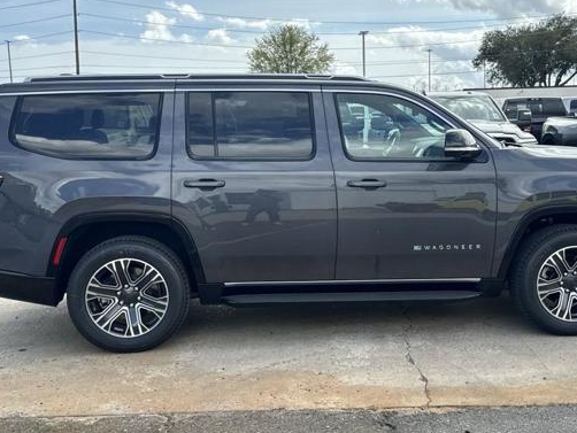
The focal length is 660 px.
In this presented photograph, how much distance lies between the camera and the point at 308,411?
12.7ft

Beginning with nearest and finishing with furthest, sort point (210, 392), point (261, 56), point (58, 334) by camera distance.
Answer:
1. point (210, 392)
2. point (58, 334)
3. point (261, 56)

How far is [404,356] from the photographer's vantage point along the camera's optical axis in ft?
15.2

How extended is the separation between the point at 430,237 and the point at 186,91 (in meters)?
2.05

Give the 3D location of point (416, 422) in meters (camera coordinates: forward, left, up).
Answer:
(3.69, -0.72, -1.15)

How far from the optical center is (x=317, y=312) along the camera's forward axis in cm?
564

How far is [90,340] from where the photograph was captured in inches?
190

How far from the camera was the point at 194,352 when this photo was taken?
192 inches

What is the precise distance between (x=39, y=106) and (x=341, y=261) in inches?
95.4

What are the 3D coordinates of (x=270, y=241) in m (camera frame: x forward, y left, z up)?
(4.68, 0.12, -0.18)

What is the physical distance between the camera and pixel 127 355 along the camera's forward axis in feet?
15.9

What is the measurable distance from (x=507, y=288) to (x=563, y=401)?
1.29 meters

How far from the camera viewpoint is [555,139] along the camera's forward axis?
1257 cm

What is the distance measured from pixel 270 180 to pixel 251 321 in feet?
4.71

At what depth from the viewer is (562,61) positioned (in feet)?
194

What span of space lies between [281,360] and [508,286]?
5.95 feet

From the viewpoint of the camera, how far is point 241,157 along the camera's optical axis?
185 inches

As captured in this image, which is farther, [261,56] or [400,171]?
[261,56]

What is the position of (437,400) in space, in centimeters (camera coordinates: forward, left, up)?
(395, -89, -110)

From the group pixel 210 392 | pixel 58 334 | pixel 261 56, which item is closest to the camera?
pixel 210 392

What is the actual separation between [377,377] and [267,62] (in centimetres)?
5422
